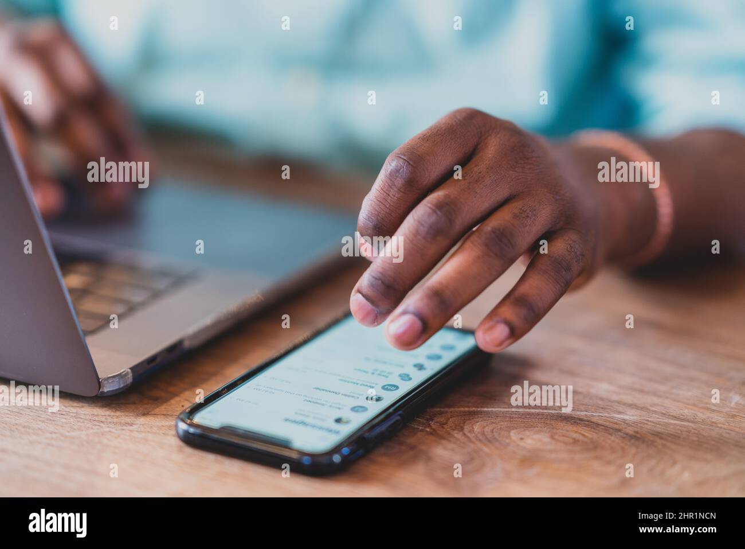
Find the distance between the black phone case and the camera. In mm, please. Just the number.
438

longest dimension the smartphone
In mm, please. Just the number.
137

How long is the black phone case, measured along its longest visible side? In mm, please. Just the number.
130

